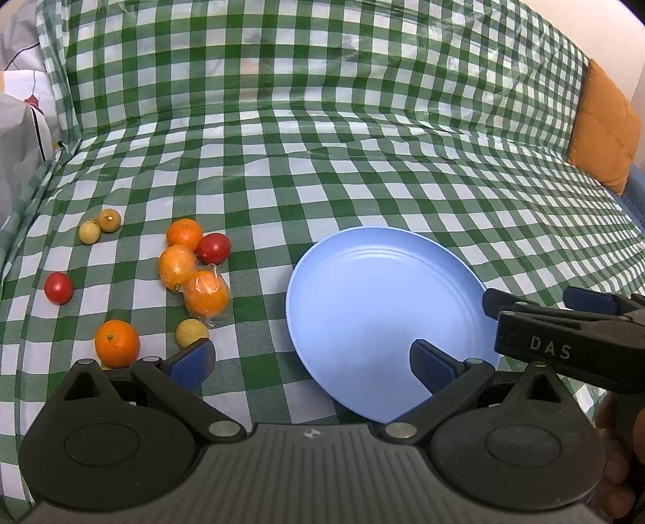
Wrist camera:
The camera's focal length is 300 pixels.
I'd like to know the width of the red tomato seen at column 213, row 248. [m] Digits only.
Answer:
0.032
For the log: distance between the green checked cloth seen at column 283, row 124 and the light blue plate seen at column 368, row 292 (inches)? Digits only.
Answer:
12.8
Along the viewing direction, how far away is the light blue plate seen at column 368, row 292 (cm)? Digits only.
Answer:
27.4
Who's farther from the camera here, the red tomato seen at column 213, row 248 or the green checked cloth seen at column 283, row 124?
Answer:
green checked cloth
